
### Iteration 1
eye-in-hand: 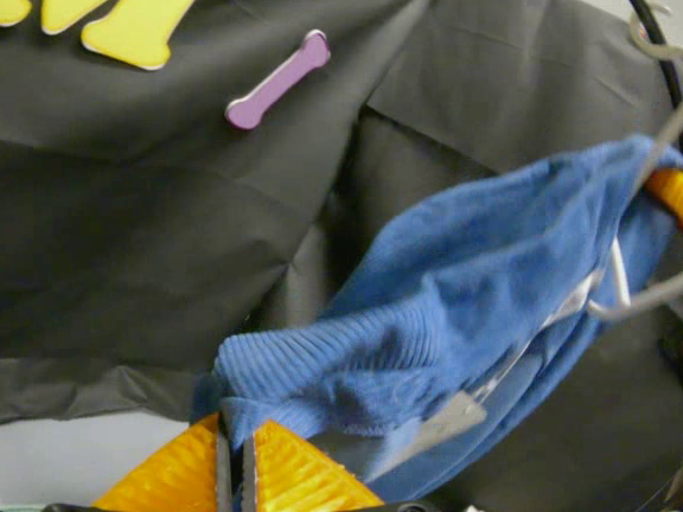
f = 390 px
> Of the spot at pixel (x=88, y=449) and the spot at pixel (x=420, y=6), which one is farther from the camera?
the spot at pixel (x=88, y=449)
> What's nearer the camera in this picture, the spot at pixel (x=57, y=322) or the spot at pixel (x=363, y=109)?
the spot at pixel (x=57, y=322)
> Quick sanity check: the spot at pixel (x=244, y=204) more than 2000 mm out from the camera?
no
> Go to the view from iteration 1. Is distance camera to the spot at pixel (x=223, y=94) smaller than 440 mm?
no

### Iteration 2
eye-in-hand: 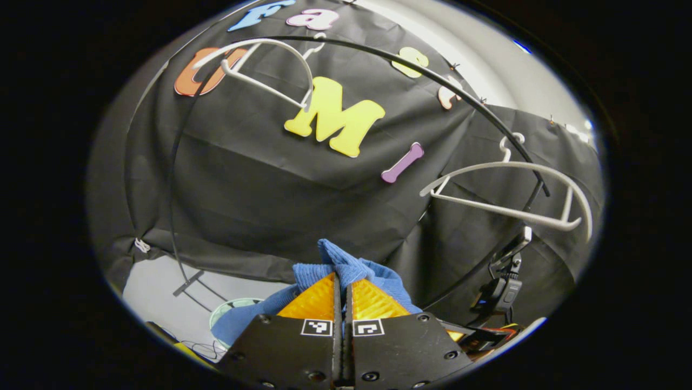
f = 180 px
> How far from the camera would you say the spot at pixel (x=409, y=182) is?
around 912 mm
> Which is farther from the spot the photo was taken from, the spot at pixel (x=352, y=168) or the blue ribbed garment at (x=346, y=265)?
the spot at pixel (x=352, y=168)

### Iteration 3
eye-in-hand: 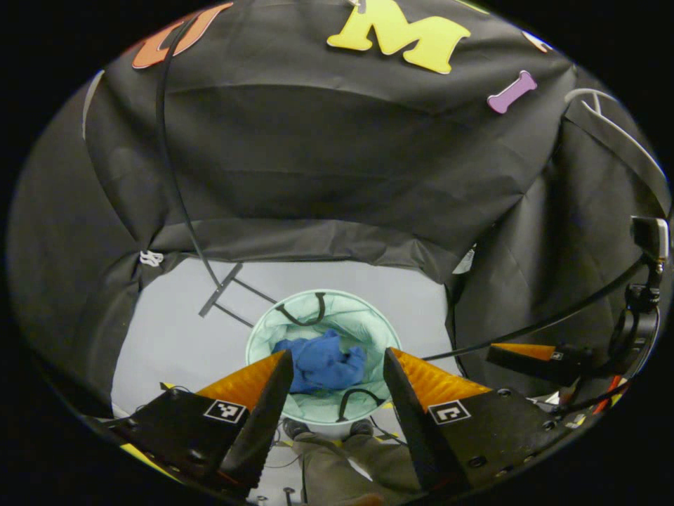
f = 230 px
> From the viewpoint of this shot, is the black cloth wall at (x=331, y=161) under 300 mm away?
no
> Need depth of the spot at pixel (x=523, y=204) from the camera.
around 697 mm
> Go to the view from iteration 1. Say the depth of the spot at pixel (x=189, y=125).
around 557 mm
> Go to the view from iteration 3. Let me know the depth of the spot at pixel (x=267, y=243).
around 1088 mm

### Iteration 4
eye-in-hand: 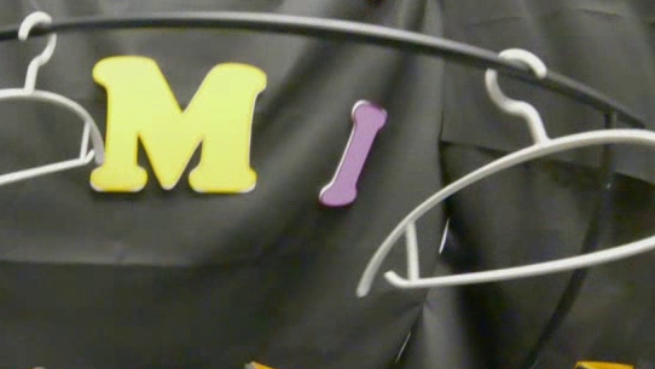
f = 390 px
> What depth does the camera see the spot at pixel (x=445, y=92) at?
around 995 mm
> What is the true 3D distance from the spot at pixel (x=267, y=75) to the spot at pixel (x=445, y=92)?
around 506 mm
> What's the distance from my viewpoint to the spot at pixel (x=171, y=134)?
around 661 mm
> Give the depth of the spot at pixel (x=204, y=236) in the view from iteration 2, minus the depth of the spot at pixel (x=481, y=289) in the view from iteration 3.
-192 mm
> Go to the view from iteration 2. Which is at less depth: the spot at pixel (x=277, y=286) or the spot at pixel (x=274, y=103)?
the spot at pixel (x=274, y=103)
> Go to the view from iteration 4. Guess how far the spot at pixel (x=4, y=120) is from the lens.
around 487 mm
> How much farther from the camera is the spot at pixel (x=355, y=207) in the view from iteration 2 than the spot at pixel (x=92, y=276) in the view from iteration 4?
275 mm
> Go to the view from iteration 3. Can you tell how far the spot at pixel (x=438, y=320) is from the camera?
around 1128 mm
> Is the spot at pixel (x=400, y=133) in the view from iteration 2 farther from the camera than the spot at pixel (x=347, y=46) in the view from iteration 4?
no
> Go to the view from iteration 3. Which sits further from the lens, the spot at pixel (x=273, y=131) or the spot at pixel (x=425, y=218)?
the spot at pixel (x=425, y=218)
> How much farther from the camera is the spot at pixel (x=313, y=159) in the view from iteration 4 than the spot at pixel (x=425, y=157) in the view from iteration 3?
189 mm
